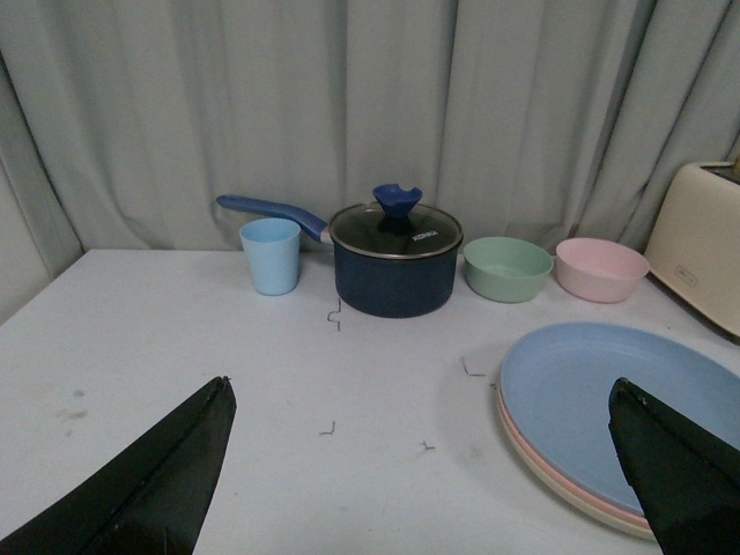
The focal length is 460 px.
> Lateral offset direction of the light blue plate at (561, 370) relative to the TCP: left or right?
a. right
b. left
a
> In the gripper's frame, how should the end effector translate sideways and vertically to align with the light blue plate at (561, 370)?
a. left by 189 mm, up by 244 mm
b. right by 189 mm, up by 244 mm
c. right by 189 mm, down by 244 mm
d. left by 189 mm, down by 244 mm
c
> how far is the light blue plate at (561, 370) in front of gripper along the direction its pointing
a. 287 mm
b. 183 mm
a
